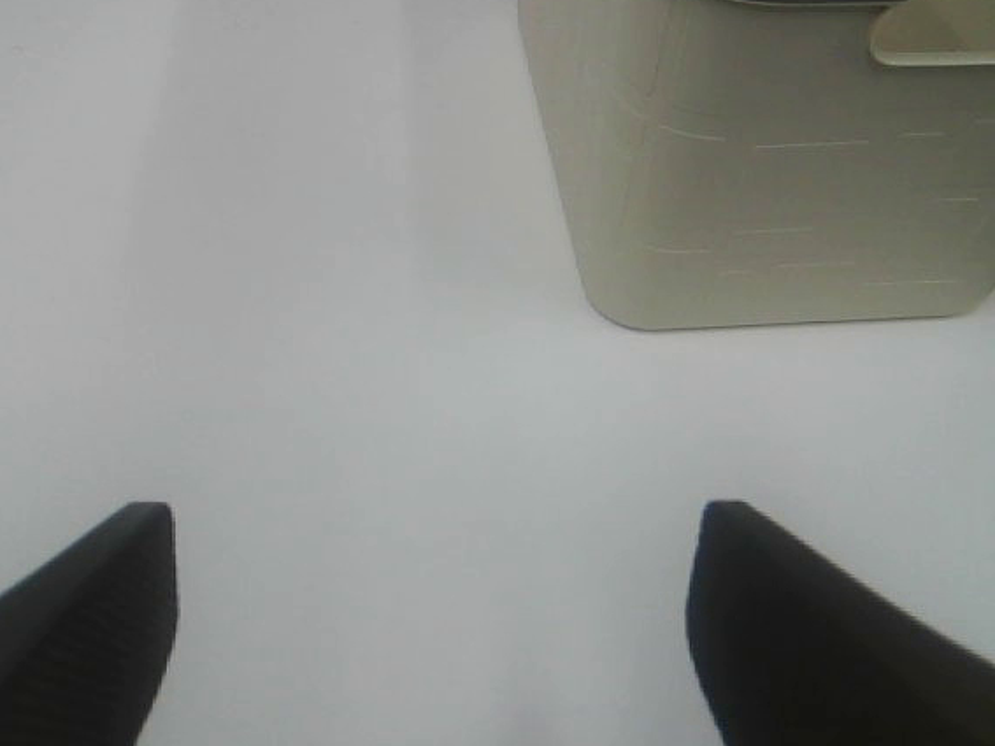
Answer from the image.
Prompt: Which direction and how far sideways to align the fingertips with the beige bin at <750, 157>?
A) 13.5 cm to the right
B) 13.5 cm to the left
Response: A)

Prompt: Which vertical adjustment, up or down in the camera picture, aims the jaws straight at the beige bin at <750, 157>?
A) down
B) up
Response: B)

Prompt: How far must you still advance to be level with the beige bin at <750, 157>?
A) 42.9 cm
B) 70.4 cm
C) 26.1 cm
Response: C)

